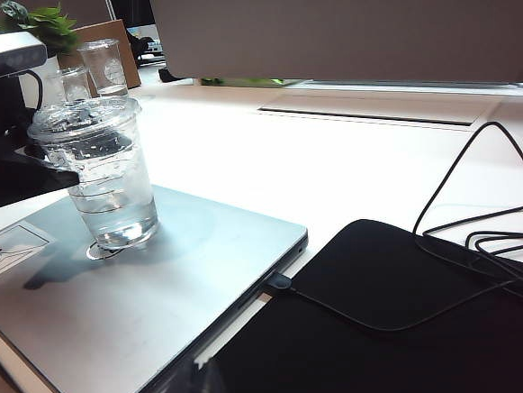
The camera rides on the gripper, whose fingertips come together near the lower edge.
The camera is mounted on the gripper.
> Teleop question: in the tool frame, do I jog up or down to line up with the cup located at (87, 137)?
To aim directly at the cup located at (87, 137), the end effector must shift, in its own frame, down.
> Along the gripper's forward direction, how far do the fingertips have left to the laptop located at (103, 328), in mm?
149 millimetres or so.
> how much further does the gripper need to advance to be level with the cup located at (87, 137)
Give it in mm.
Still 234 millimetres.
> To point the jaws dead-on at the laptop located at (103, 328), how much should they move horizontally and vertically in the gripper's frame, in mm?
It's 94 millimetres left and 147 millimetres down in the gripper's frame.
